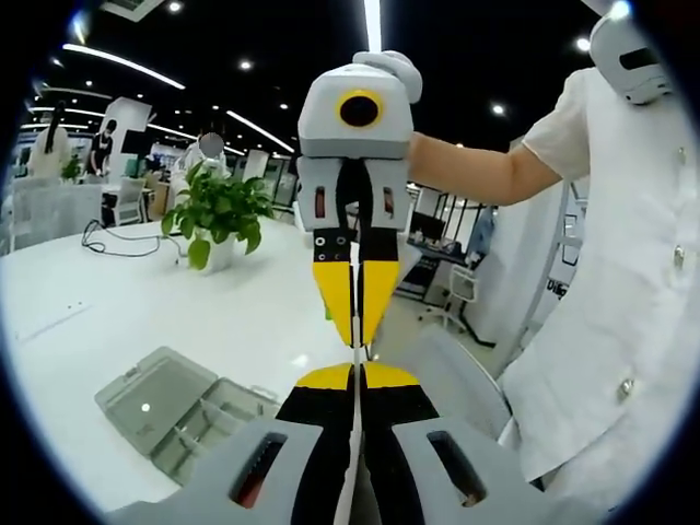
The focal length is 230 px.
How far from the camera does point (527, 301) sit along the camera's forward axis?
63.79 inches

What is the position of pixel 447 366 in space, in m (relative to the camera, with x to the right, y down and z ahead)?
(0.120, 0.137, 0.260)

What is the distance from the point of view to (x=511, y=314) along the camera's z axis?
1805 mm

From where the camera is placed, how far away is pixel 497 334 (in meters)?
1.937

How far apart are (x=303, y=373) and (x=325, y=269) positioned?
29.8 centimetres

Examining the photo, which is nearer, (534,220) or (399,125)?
(399,125)

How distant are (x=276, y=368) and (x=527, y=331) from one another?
1471 mm

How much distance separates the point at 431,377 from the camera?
0.267m

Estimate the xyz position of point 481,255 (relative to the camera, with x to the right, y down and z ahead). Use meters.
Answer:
(1.535, -0.071, 2.497)

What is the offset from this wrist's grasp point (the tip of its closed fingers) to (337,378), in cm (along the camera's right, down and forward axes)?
(-1.1, -1.0, -3.0)

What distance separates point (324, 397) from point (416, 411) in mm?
33

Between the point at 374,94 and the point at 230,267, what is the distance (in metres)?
0.711

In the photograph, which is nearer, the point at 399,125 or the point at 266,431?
the point at 266,431

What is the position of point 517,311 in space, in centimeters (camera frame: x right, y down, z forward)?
(151.9, 46.7, 172.6)

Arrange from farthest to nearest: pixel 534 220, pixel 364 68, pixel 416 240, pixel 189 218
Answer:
pixel 416 240 > pixel 534 220 > pixel 189 218 > pixel 364 68

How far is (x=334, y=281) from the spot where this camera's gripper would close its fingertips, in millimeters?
50

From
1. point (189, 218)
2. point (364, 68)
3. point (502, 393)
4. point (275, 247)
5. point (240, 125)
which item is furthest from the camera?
point (240, 125)

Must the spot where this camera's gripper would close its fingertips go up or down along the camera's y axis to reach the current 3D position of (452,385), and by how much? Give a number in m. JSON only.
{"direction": "down", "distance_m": 0.092}

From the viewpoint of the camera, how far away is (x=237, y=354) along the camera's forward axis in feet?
1.097

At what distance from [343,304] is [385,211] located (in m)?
0.063

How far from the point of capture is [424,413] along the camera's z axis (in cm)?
6.1

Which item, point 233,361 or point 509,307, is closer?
point 233,361

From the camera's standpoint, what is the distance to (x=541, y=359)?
140 mm

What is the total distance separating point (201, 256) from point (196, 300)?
153 millimetres

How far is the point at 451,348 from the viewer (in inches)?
10.95

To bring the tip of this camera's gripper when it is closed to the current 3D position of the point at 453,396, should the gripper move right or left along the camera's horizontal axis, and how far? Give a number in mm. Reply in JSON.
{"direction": "right", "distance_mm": 112}

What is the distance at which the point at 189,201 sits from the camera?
51.7 centimetres
